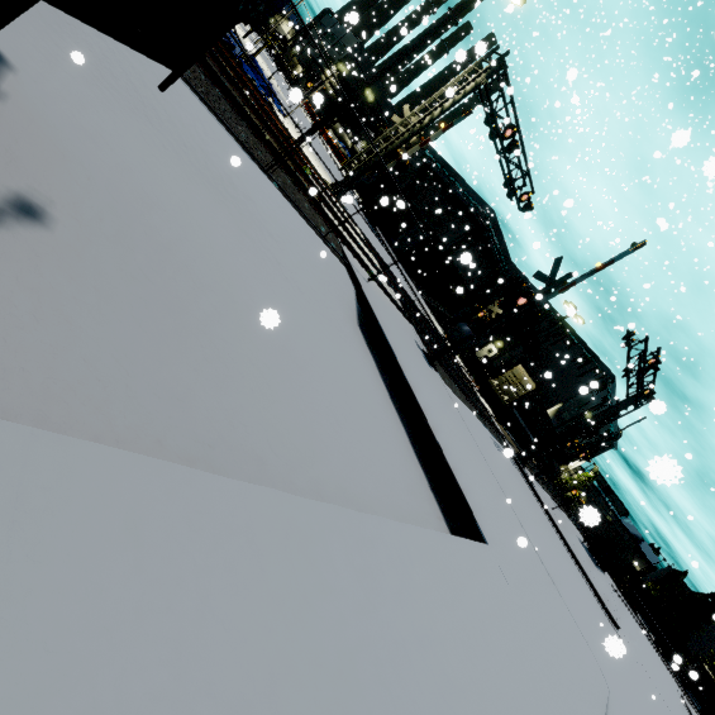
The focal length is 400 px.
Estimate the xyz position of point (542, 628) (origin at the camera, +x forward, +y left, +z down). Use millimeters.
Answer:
(6151, -2756, 4021)

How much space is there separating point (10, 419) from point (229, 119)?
7.44m

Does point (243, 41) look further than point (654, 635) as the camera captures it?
No

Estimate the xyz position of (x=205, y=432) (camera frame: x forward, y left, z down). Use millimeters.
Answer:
(2833, 1050, 512)

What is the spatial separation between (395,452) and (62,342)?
4926 mm

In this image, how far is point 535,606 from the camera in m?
6.64

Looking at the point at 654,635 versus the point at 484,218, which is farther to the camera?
the point at 654,635

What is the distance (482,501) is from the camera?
7.70 meters

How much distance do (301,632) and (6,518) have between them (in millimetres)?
1325

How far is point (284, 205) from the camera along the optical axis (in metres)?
7.89

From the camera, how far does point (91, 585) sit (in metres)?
1.28

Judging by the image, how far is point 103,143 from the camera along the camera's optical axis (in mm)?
3819

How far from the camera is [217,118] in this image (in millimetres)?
6955

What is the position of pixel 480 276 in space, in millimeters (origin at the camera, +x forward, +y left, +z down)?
(48194, -14765, -9797)

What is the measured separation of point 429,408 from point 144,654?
7.44 metres

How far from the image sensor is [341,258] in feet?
33.9

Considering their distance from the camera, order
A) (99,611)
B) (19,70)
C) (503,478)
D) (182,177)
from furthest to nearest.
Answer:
(503,478), (182,177), (19,70), (99,611)

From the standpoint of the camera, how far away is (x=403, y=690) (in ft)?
7.69

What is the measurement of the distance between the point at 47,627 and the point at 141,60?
6599mm

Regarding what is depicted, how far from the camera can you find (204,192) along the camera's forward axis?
215 inches

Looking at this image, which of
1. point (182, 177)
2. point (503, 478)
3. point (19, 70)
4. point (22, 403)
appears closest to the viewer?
point (22, 403)

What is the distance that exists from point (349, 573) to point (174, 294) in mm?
2574

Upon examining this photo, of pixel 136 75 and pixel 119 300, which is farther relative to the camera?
pixel 136 75
